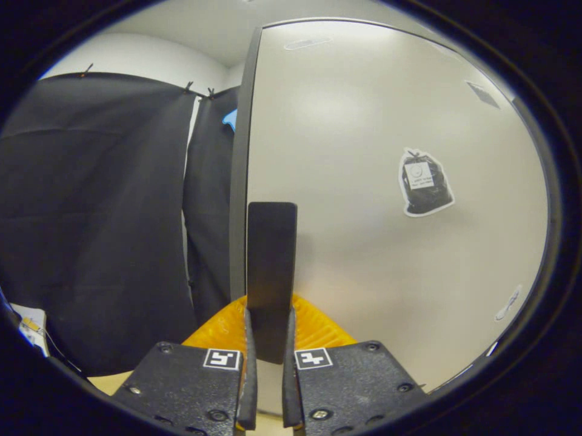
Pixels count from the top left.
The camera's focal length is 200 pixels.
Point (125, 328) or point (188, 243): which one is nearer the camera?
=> point (125, 328)
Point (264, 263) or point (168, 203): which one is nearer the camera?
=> point (264, 263)
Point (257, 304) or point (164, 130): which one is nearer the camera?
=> point (257, 304)
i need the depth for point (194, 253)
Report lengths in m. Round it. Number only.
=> 0.63
